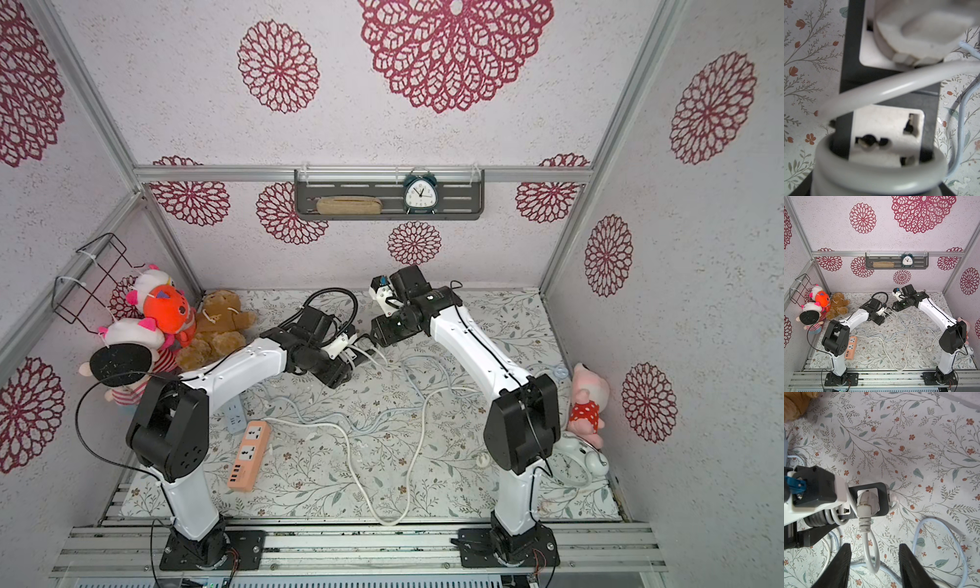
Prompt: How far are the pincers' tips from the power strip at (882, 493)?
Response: ~8.0 cm

